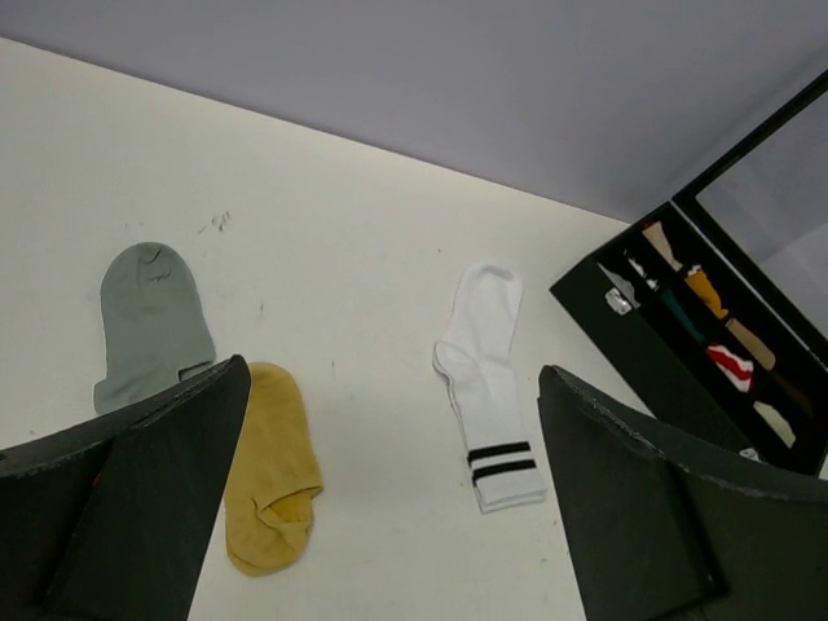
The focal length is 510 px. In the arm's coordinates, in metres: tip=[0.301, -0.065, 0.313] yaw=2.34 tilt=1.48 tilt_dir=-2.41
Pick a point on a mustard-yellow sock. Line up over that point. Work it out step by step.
Mustard-yellow sock: pixel (273, 466)
Going straight down, the gripper lands at: (249, 538)
Error right in the image ≈ 0.008 m
Error up in the image ≈ 0.055 m
Image right, in the arm's axes = (cos(yaw), sin(yaw)) = (cos(2.34), sin(2.34)) = (-0.696, 0.718)
Image up, in the arm's axes = (-sin(yaw), cos(yaw)) = (-0.718, -0.696)
Move = error right × image right + error up × image up = 0.008 × (-0.696, 0.718) + 0.055 × (-0.718, -0.696) = (-0.045, -0.033) m
New position = tip + move = (0.301, -0.065) + (-0.045, -0.033) = (0.256, -0.098) m
Distance to move = √((-0.045)² + (-0.033)²) = 0.056 m
Lined up already (within 0.02 m)? 0.056 ≥ 0.02, so no
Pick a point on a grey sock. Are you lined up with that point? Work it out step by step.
Grey sock: pixel (153, 324)
Going straight down, the gripper lands at: (249, 538)
Error right in the image ≈ -0.110 m
Error up in the image ≈ 0.157 m
Image right, in the arm's axes = (cos(yaw), sin(yaw)) = (cos(2.34), sin(2.34)) = (-0.696, 0.718)
Image up, in the arm's axes = (-sin(yaw), cos(yaw)) = (-0.718, -0.696)
Move = error right × image right + error up × image up = -0.110 × (-0.696, 0.718) + 0.157 × (-0.718, -0.696) = (-0.036, -0.188) m
New position = tip + move = (0.301, -0.065) + (-0.036, -0.188) = (0.265, -0.253) m
Distance to move = √((-0.036)² + (-0.188)²) = 0.191 m
Lined up (within 0.02 m)? 0.191 ≥ 0.02, so no
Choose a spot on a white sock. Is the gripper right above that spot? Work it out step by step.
White sock: pixel (490, 382)
Going straight down, the gripper lands at: (249, 538)
Error right in the image ≈ 0.219 m
Error up in the image ≈ 0.175 m
Image right, in the arm's axes = (cos(yaw), sin(yaw)) = (cos(2.34), sin(2.34)) = (-0.696, 0.718)
Image up, in the arm's axes = (-sin(yaw), cos(yaw)) = (-0.718, -0.696)
Move = error right × image right + error up × image up = 0.219 × (-0.696, 0.718) + 0.175 × (-0.718, -0.696) = (-0.278, 0.035) m
New position = tip + move = (0.301, -0.065) + (-0.278, 0.035) = (0.023, -0.030) m
Distance to move = √((-0.278)² + 0.035²) = 0.280 m
Lined up (within 0.02 m)? 0.280 ≥ 0.02, so no
